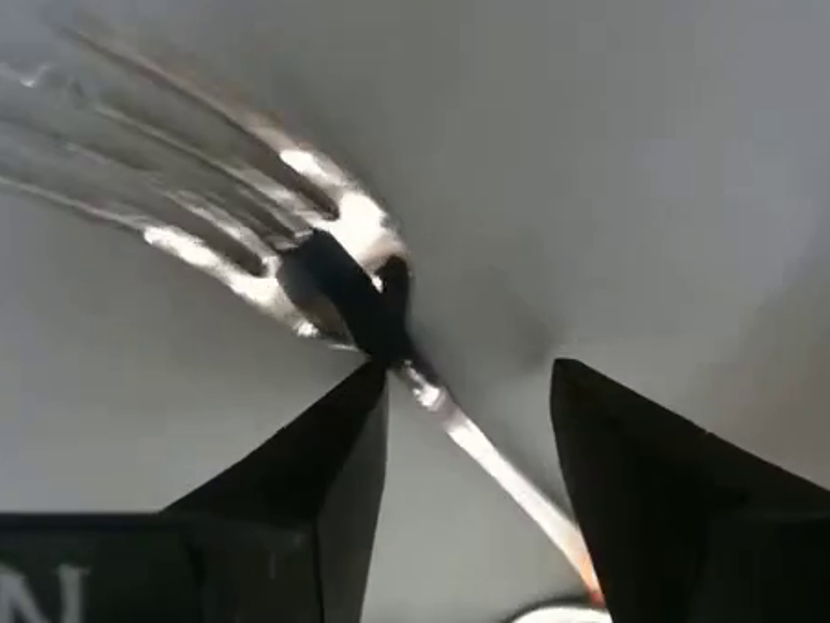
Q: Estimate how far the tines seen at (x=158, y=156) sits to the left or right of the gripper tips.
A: 0.047 m left.
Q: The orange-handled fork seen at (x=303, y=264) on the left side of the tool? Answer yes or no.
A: Yes.
